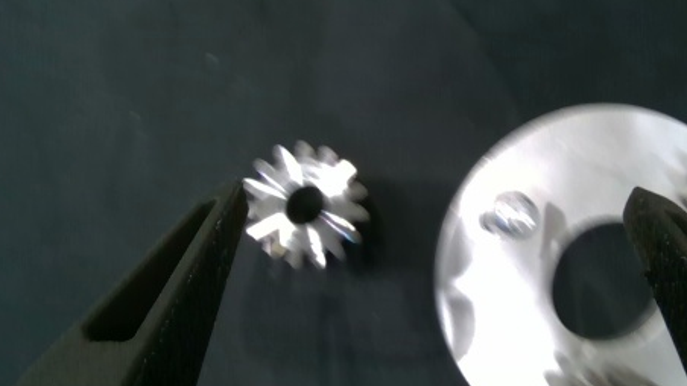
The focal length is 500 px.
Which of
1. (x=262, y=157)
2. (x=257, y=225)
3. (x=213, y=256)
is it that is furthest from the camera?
(x=262, y=157)

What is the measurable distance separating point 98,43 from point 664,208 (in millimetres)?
201

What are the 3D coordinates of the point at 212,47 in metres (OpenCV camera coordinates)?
(-0.050, -0.056, 0.199)

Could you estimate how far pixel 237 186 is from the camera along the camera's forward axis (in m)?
0.122

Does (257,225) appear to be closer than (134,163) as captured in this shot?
Yes

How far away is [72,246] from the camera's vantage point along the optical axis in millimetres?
200

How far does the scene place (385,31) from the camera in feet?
0.646

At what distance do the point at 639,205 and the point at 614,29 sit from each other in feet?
0.378

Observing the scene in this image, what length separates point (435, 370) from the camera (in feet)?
0.635

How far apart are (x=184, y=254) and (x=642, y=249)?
0.338ft

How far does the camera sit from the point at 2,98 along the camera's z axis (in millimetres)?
202

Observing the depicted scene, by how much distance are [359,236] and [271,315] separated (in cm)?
4.7

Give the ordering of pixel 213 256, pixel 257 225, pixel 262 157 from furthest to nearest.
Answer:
1. pixel 262 157
2. pixel 257 225
3. pixel 213 256

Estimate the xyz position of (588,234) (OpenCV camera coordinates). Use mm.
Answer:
(100, 17, 191)

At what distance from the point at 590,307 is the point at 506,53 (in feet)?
0.357

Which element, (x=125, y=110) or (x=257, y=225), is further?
(x=125, y=110)

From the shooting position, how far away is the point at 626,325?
0.189m

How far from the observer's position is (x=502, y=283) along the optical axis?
0.616 feet

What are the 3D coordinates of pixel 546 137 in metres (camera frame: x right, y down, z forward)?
(0.081, -0.022, 0.189)

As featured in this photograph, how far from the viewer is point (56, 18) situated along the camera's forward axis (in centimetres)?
20.2

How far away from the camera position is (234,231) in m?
0.119

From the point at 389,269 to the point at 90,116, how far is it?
130 mm
